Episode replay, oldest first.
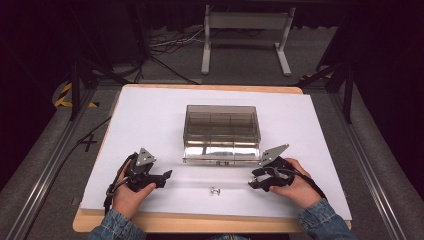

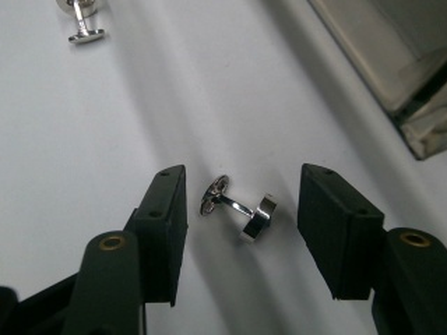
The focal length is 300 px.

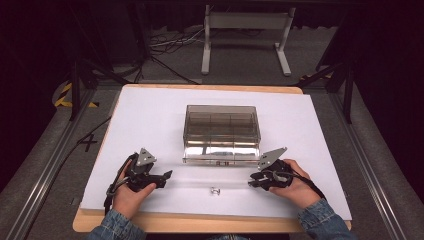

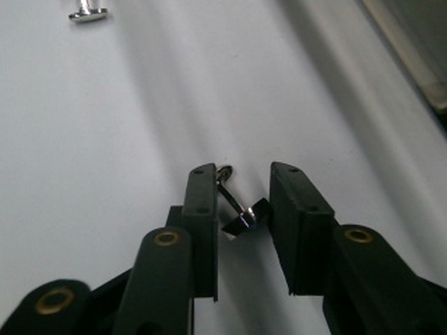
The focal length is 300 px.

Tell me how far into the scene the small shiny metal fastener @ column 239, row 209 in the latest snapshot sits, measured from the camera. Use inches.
Roughly 3.9 in
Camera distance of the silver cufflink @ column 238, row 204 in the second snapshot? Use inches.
Roughly 4.6 in
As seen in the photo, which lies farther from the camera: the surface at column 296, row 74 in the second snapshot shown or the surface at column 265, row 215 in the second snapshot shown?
The surface at column 296, row 74 in the second snapshot shown
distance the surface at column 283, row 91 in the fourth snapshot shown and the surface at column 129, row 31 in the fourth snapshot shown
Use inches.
Roughly 3.0 in
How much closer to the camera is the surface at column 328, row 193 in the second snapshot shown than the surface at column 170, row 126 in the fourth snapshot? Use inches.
1.8 in
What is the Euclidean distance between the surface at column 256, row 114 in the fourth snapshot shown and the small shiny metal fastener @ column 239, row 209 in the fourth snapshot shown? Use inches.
Roughly 1.8 in
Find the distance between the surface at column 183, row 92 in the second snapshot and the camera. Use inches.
Roughly 5.3 in
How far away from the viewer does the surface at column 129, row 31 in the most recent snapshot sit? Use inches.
Roughly 5.4 in
